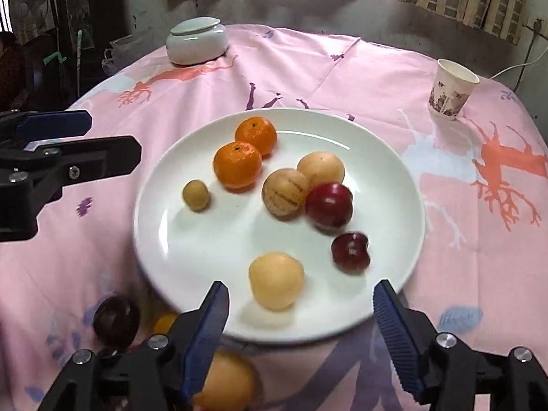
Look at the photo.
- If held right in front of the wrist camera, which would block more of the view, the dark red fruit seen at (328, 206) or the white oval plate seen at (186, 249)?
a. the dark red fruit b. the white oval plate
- b
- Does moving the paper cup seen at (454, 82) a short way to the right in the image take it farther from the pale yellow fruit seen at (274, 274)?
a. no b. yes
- b
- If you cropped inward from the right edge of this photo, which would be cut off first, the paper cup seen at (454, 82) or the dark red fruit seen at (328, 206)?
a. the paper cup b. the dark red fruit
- a
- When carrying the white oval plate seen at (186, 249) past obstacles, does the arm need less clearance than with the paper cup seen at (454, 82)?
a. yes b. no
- b
